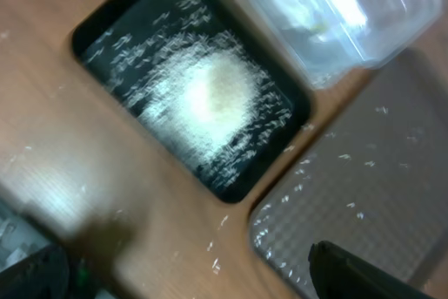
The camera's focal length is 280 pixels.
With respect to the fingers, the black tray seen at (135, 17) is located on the left.
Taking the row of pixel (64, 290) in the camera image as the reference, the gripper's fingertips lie above it.
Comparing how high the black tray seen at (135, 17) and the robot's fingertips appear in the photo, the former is higher.
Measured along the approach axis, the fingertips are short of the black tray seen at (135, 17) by 12.4 in.
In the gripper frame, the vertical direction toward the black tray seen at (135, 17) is up.
